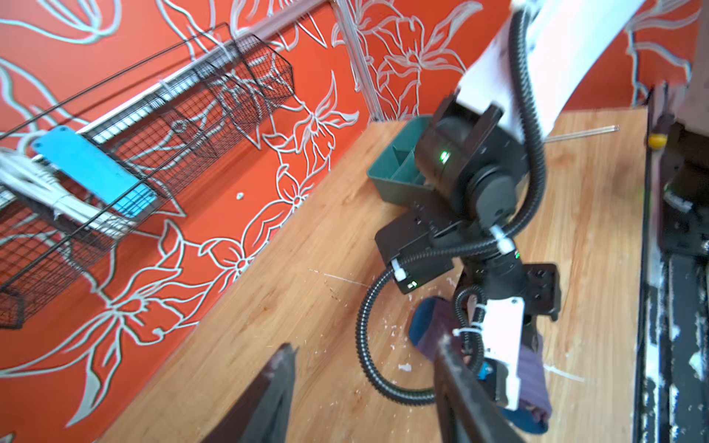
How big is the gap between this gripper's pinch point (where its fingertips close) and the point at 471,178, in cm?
14.2

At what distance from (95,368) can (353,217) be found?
59.2 cm

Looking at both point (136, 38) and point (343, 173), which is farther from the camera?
point (343, 173)

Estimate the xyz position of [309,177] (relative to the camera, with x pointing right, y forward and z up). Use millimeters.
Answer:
(-164, 806, 110)

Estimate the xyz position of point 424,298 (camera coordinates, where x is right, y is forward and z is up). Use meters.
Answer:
(0.108, 0.415, -0.133)

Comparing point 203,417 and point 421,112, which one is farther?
point 421,112

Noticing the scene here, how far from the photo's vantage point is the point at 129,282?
1.668 ft

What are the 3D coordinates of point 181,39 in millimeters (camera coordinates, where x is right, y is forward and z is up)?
(-363, 501, 329)

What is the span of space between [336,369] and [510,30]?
44.2 cm

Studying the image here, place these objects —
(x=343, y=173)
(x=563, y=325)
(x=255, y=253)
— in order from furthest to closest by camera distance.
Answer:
(x=343, y=173), (x=255, y=253), (x=563, y=325)

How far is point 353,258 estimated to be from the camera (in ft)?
1.761

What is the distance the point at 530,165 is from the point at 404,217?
11.0 centimetres

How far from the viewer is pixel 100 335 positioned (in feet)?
1.606

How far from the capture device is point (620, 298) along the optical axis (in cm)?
31.7

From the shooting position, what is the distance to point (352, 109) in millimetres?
901

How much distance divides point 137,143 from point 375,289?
548mm

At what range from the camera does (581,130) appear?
0.518m

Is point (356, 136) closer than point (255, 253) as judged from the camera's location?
No

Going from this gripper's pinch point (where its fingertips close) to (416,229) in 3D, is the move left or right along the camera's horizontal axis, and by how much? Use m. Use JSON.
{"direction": "right", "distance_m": 0.053}

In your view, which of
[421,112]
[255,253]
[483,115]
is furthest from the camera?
[421,112]

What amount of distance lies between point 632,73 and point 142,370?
1.223 meters

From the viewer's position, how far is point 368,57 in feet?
2.770

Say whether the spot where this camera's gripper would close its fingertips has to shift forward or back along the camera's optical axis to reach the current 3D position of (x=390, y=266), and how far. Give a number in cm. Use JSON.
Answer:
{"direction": "forward", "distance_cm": 13.5}

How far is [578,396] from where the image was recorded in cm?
27.8

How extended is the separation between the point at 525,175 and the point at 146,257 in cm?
67.8

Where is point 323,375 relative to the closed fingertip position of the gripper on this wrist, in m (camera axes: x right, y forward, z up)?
(-0.059, 0.307, -0.194)

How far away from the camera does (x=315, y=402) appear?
37.9 cm
